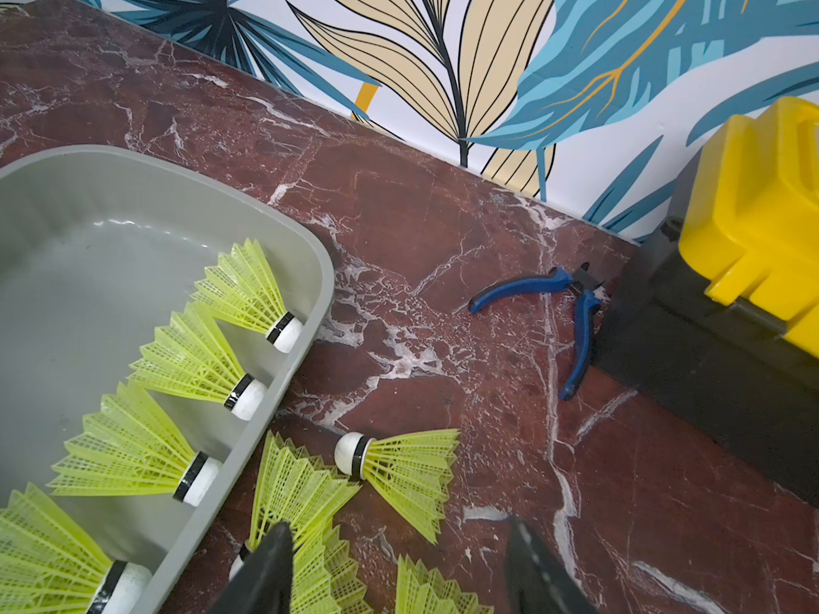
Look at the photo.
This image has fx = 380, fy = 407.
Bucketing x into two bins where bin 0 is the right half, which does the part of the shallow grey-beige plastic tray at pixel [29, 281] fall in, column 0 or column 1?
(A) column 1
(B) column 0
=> (A)
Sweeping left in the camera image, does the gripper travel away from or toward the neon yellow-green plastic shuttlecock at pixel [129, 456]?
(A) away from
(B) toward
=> (B)
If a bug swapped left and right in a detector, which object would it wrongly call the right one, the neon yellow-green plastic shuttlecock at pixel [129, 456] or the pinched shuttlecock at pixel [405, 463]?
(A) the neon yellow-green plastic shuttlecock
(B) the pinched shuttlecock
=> (A)
